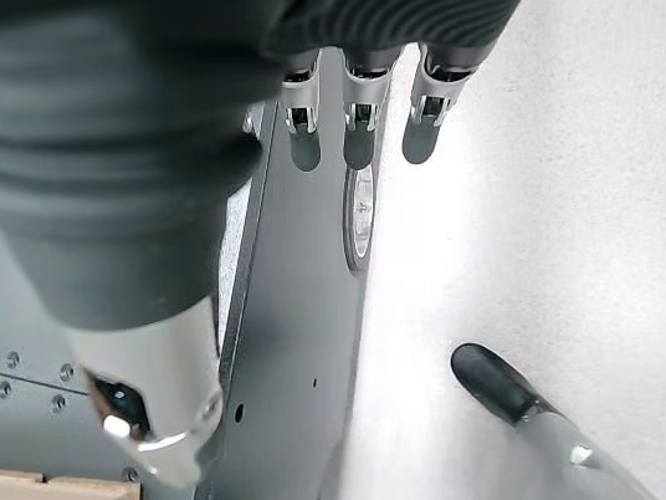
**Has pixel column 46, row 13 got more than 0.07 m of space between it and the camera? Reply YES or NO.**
NO

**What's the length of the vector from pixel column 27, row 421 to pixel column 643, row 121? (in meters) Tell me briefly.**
About 0.759 m apart.

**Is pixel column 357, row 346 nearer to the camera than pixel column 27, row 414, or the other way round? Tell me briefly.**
That's pixel column 27, row 414.

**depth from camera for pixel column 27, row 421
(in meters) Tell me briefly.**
0.228 m, roughly.

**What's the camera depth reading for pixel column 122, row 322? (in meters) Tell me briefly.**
Estimated at 0.062 m.

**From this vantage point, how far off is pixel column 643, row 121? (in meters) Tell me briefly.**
Pixel column 643, row 121 sits about 0.574 m away.

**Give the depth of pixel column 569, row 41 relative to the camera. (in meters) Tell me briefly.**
0.615 m.

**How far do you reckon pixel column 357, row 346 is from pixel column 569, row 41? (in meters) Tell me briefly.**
About 0.553 m.

